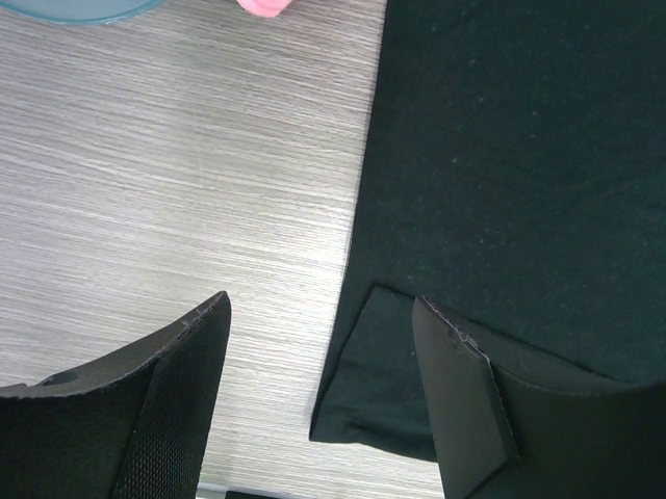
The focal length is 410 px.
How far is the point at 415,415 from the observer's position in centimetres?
33.9

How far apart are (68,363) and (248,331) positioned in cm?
14.8

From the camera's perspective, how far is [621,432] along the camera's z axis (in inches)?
1.98

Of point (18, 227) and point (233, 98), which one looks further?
point (18, 227)

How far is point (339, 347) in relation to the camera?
316mm

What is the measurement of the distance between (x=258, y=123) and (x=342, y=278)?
12.1cm

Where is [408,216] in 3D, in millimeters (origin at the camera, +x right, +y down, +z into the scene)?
(51, -24, 281)

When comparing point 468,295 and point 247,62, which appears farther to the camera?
point 468,295

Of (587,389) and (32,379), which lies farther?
(32,379)

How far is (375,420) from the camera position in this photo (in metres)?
0.34

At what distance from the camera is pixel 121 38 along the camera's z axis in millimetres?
242

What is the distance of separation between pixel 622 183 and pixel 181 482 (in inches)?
12.13

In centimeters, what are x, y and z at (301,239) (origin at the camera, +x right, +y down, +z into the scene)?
(-2.3, -0.9, 28.6)

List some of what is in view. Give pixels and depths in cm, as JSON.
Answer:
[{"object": "black shirt", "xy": [359, 400], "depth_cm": 33.3}]

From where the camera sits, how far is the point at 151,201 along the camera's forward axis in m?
0.28

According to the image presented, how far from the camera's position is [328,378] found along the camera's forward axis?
327 millimetres

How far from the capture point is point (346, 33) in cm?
24.2

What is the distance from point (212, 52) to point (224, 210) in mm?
98
